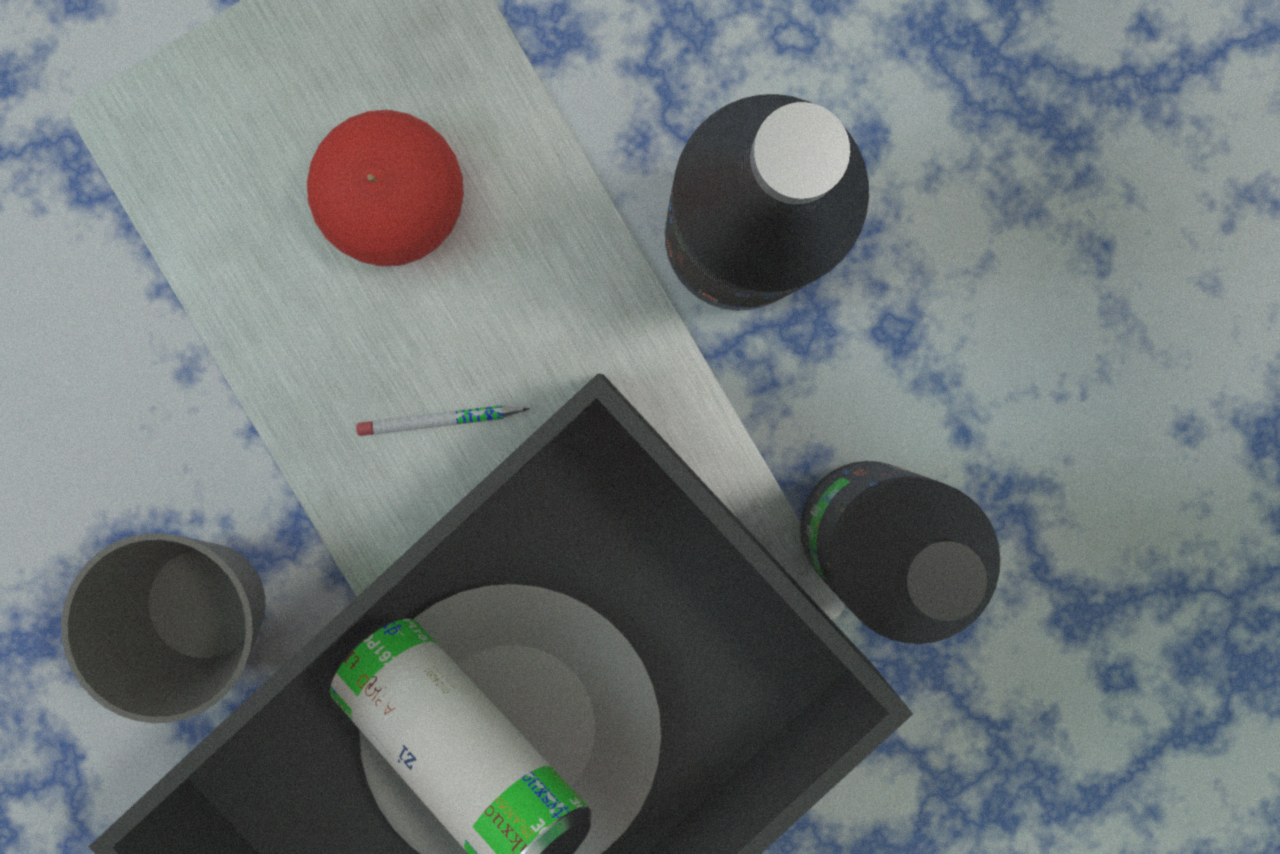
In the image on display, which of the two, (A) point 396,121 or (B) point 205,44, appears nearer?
(A) point 396,121

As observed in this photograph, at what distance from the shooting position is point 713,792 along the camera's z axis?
800 mm

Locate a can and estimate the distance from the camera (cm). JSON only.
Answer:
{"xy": [455, 745], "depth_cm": 70.8}

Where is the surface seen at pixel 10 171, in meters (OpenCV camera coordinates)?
(-0.316, -0.128, 0.796)

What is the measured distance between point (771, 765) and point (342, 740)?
21.7cm

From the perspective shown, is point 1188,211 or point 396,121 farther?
point 1188,211

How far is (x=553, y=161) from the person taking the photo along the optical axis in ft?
2.605

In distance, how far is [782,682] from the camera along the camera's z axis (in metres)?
0.800

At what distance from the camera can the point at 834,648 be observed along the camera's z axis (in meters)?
0.682

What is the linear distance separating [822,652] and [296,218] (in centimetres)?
34.3

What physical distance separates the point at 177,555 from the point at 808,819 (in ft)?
1.137

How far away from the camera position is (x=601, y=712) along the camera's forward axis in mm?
794

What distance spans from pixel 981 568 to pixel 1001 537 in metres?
0.215

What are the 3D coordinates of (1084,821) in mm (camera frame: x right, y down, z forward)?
(227, 201, 808)

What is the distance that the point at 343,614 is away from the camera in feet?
2.233

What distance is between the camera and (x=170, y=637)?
0.800 m

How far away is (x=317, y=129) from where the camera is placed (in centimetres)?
79.3
